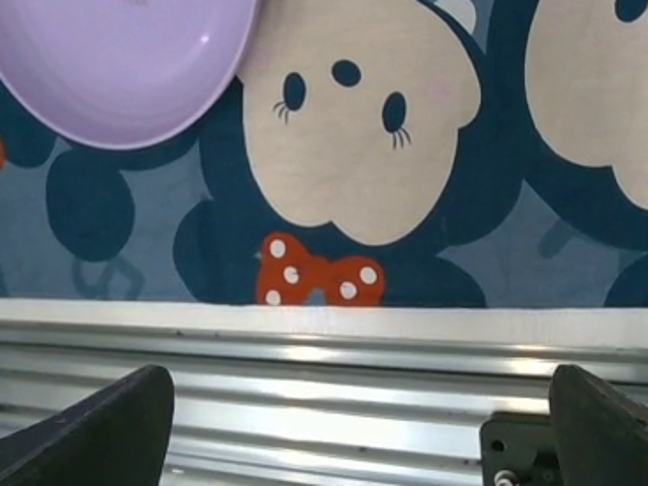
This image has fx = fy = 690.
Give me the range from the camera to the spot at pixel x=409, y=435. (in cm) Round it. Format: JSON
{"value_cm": 38}
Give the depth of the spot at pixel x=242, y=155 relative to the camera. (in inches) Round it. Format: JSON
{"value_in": 15}
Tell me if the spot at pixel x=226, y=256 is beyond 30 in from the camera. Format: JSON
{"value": false}
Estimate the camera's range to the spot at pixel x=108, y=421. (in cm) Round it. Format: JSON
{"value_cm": 11}
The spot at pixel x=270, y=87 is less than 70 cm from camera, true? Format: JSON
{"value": true}
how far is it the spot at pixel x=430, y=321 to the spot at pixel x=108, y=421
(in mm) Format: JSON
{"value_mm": 262}
